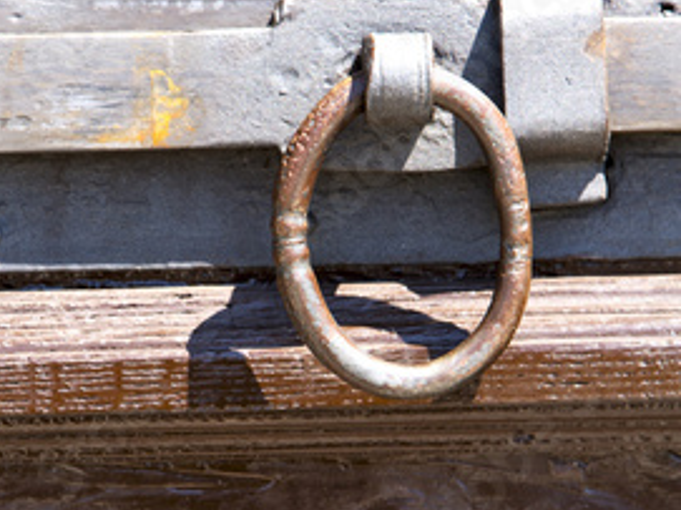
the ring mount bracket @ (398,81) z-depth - 35.6 cm
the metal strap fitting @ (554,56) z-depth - 37.7 cm
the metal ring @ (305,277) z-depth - 35.4 cm
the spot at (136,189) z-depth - 39.9 cm
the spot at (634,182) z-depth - 39.9 cm
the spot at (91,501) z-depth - 43.2 cm
